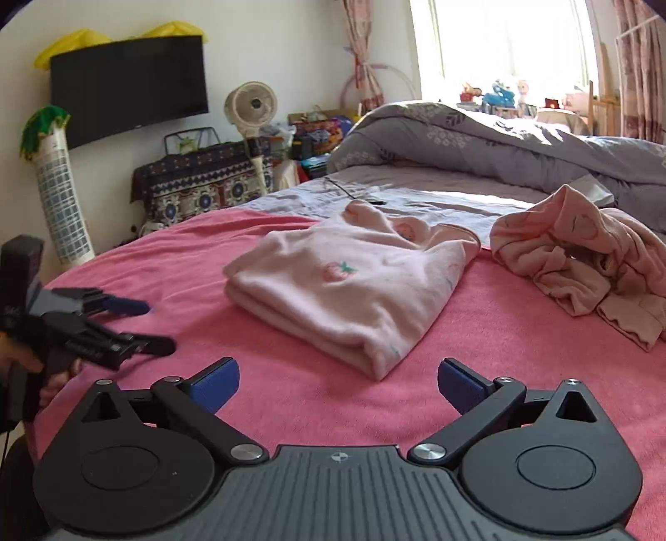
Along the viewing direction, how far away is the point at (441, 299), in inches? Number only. 10.5
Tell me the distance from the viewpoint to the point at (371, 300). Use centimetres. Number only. 25.0
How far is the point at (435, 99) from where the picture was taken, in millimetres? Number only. 2312
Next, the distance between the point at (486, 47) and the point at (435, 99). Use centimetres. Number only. 83.5
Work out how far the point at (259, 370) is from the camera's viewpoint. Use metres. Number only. 0.222
